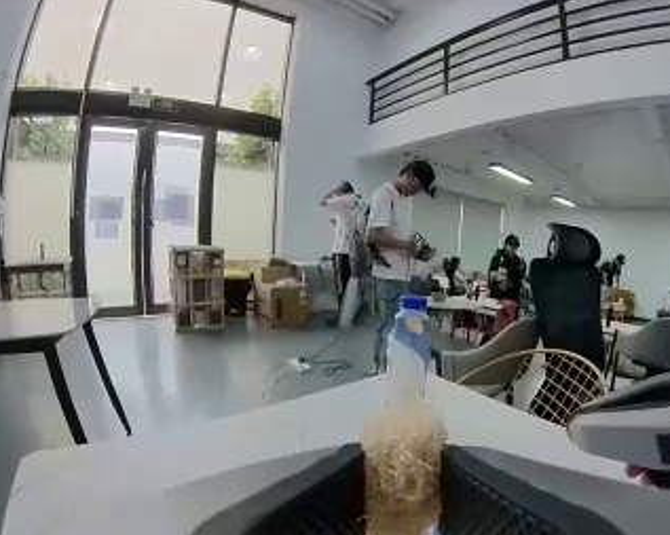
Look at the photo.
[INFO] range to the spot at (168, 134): 365.6 cm.
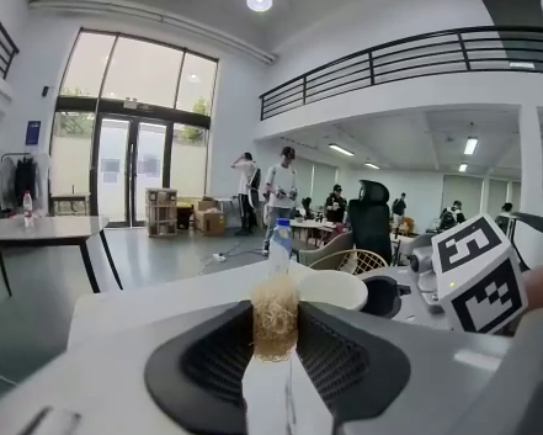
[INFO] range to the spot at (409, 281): 16.2 cm.
